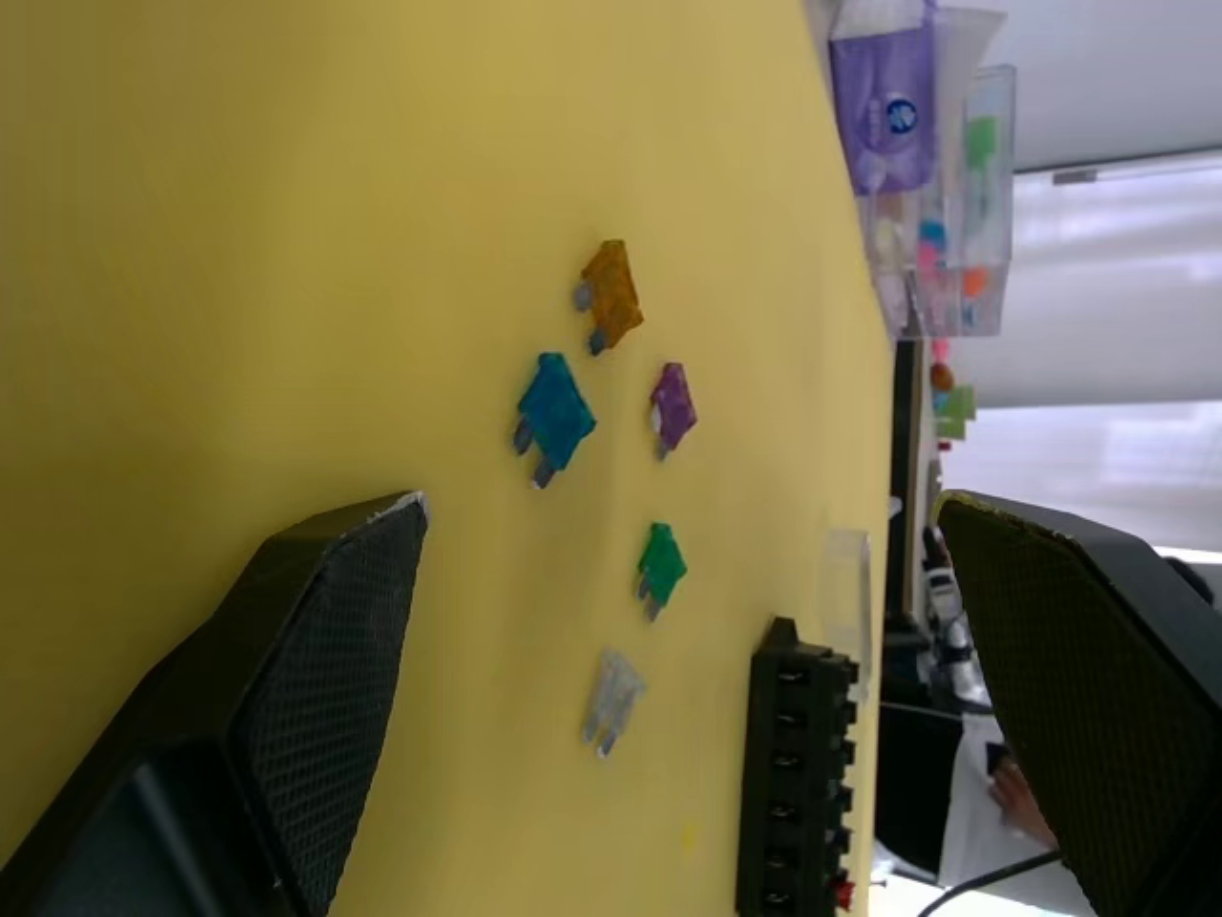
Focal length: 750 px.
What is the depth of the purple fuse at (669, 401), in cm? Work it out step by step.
Real size ≈ 1.9 cm
Endpoints: (663, 368), (678, 441)
Size in pixels = √((678 − 663)² + (441 − 368)²) = 75 px
Depth = focal length × real size ÷ size in pixels = 750 × 1.9 ÷ 75 = 19.0 cm
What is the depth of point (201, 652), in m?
0.063
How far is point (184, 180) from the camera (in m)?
0.069
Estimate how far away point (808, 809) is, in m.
0.257
